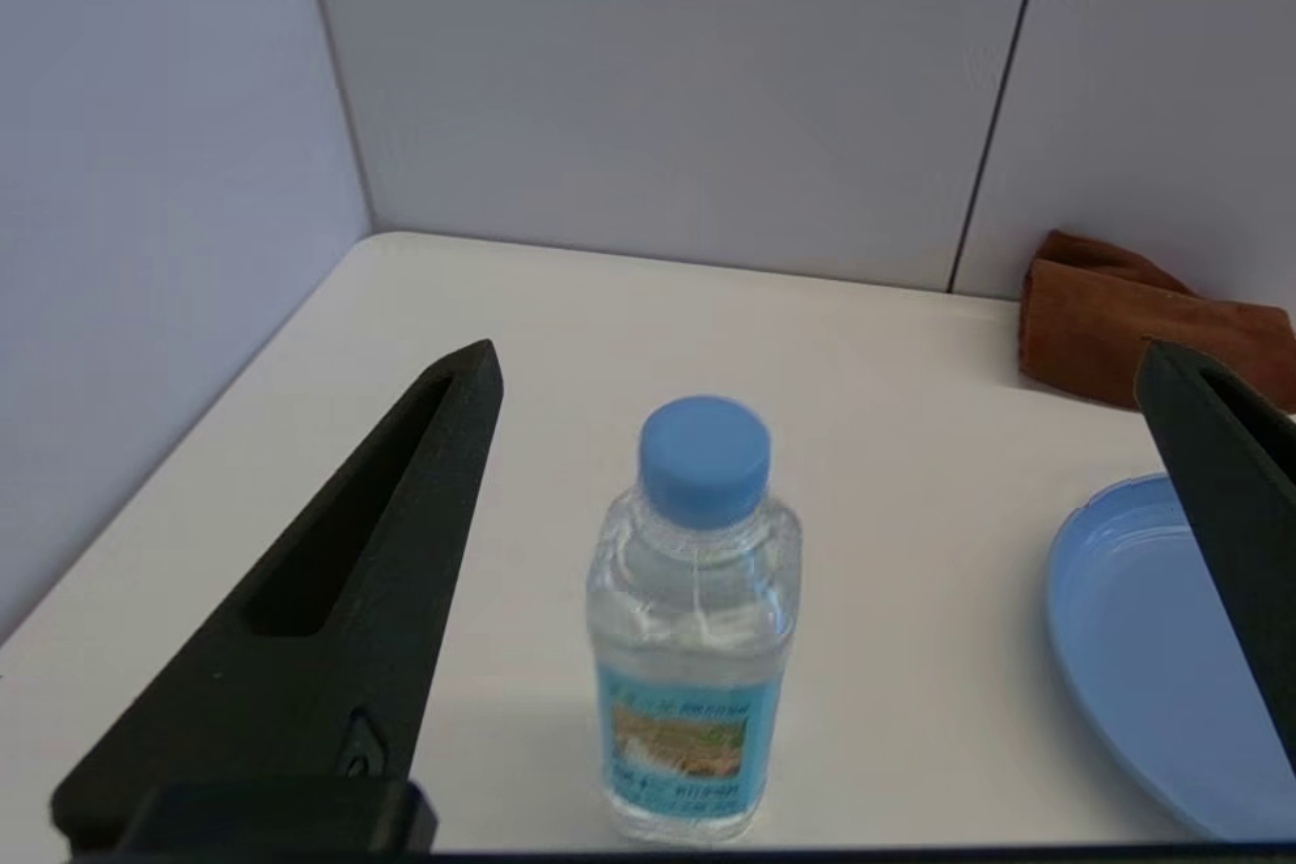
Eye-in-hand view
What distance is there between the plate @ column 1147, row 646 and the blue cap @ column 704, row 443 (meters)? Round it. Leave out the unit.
0.27
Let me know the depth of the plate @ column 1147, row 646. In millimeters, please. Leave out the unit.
377
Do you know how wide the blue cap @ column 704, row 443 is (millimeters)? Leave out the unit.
30
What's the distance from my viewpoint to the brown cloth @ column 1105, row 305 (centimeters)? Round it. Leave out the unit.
51
